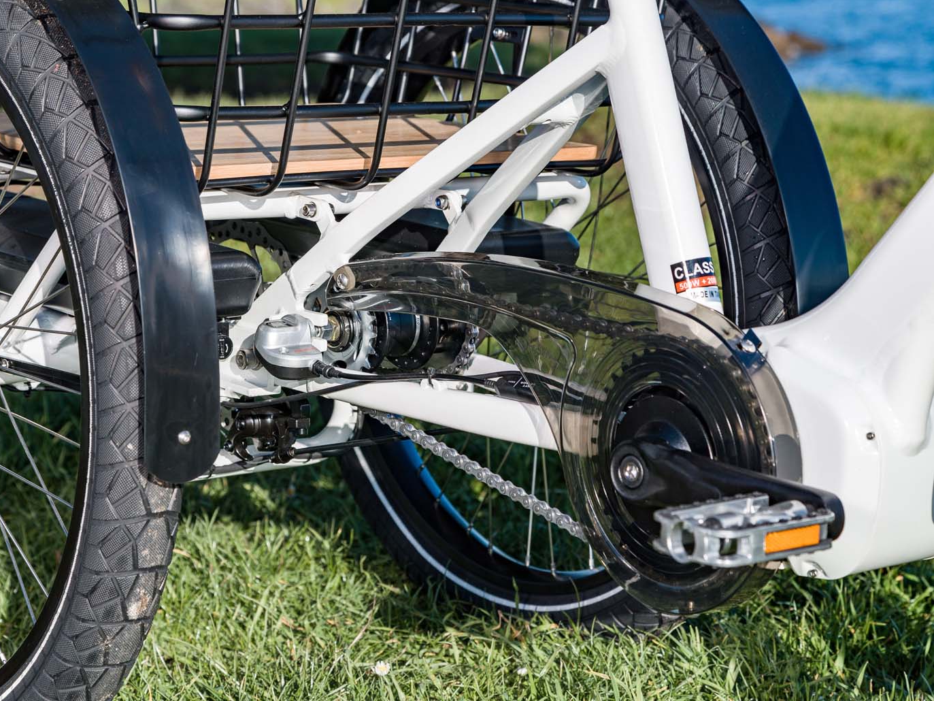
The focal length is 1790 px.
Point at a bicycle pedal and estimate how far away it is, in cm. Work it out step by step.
Position in the image: (740, 531)
Edge pixels: (661, 533), (832, 520)
Size in the image = sqrt((832 - 661)^2 + (533 - 520)^2) = 171 px
True size: about 11.4 cm
Distance from the camera = focal length * true size / size in the image = 1790 * 11.4 / 171 = 119.3 cm
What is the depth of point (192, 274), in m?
1.303
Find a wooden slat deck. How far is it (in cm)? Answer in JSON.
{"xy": [308, 142], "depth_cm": 155.6}
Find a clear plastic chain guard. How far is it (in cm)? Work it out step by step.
Position in the image: (590, 375)
Edge pixels: (372, 259), (798, 478)
Size in the image = sqrt((798 - 372)^2 + (478 - 259)^2) = 479 px
True size: about 35.2 cm
Distance from the camera = focal length * true size / size in the image = 1790 * 35.2 / 479 = 131.5 cm
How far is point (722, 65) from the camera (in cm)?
149.6
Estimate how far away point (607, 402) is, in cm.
130.7
